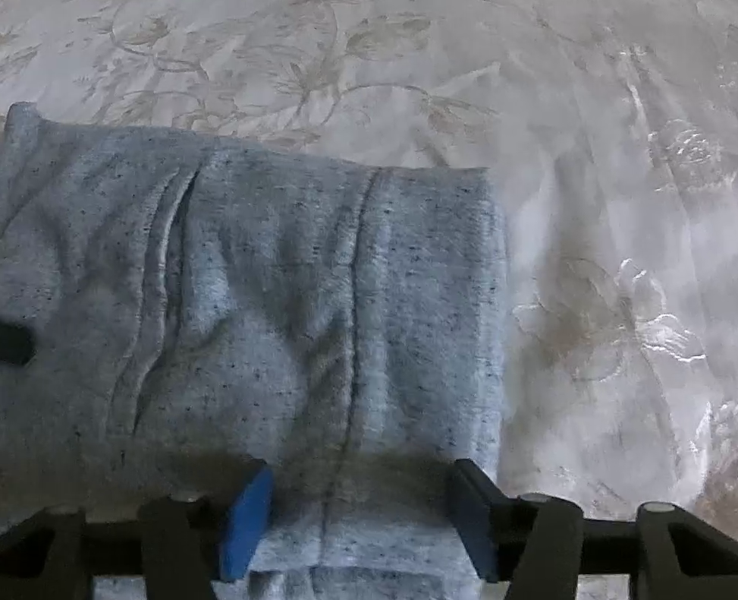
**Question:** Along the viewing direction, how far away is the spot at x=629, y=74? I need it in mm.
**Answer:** About 344 millimeters from the camera.

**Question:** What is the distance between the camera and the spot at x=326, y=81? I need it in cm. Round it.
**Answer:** 37 centimeters.

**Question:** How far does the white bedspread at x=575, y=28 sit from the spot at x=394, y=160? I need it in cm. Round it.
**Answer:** 20 centimeters or so.

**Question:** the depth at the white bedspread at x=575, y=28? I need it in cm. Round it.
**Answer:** Maybe 38 centimeters.

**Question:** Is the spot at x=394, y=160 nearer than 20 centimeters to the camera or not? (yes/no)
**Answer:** no

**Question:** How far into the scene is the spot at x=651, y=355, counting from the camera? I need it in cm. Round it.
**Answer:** It's about 24 centimeters away.

